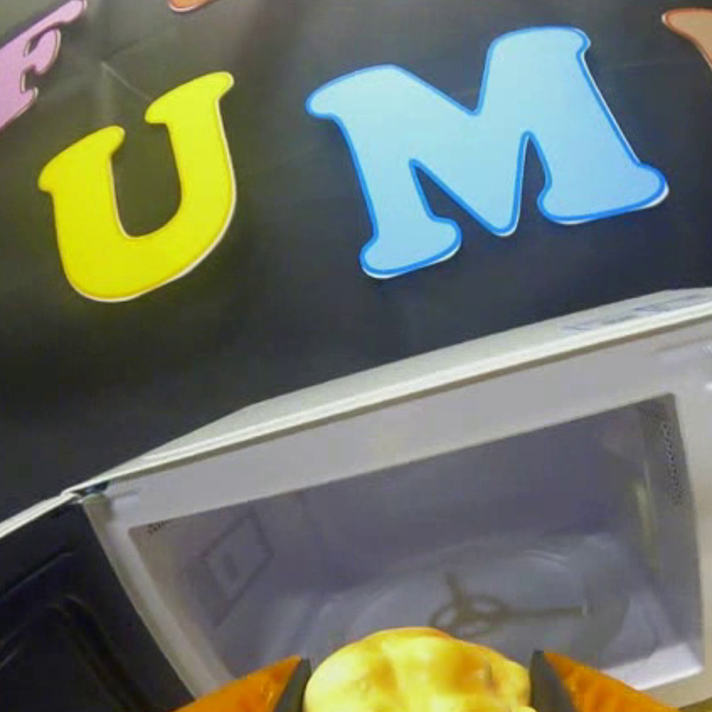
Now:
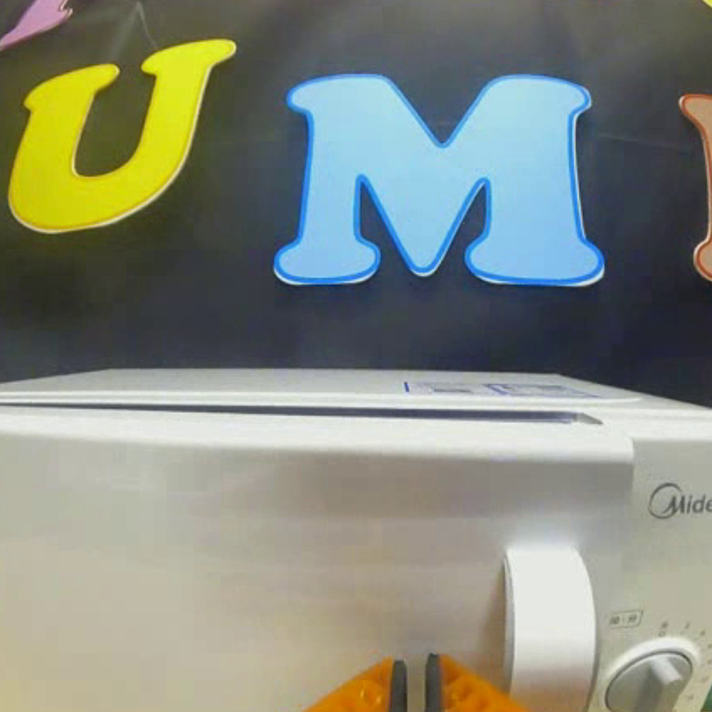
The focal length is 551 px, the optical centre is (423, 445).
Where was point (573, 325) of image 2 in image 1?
[656, 245]
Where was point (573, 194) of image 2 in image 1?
[611, 124]
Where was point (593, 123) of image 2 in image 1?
[599, 58]
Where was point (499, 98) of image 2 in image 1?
[506, 57]
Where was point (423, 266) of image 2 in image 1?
[503, 227]
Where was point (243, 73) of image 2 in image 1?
[249, 99]
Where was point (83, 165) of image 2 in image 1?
[132, 226]
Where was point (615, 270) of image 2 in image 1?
[675, 184]
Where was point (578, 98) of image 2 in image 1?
[575, 38]
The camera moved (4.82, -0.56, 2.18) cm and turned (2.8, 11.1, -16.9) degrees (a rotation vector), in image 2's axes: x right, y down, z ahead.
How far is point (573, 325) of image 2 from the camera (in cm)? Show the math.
In image 1: (656, 245)
Lens distortion: too large to triangulate
Estimated depth ≈ 52.4 cm
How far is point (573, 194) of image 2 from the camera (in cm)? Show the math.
In image 1: (611, 124)
Lens distortion: too large to triangulate
Estimated depth ≈ 49.3 cm
